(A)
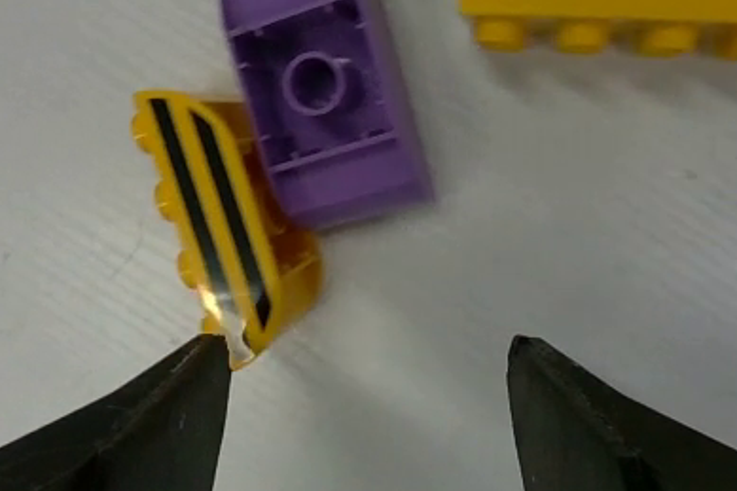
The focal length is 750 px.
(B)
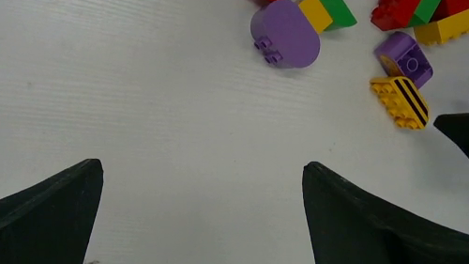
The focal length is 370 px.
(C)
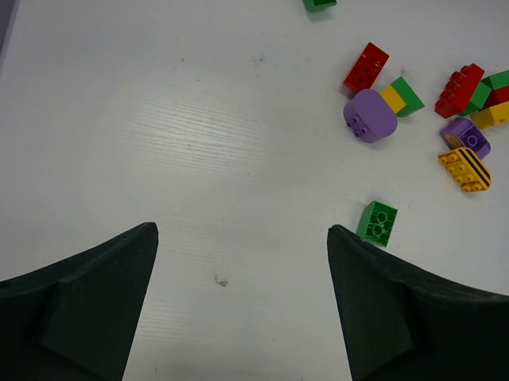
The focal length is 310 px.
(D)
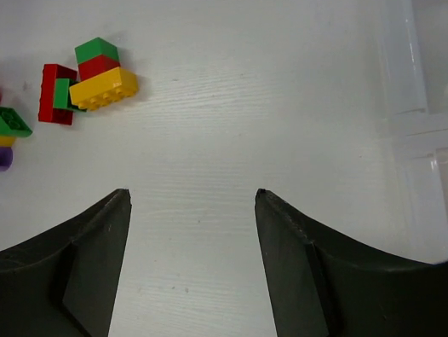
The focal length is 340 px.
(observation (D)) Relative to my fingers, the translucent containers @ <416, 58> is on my right.
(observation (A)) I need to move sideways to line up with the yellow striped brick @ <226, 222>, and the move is 3 centimeters left.
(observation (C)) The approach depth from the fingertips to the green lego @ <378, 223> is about 12 centimeters.
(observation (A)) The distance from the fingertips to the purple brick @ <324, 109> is 5 centimeters.
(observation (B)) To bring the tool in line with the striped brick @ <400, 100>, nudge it right.
